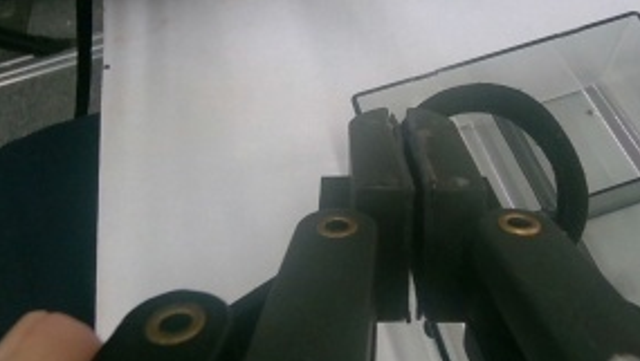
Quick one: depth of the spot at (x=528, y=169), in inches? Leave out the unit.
8.1
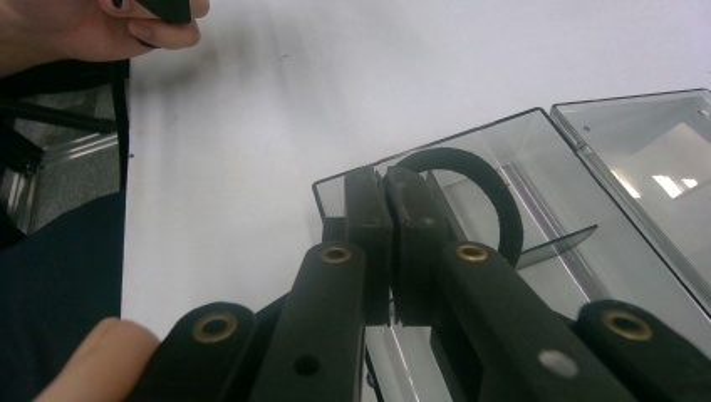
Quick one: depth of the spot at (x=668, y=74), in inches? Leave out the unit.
9.3
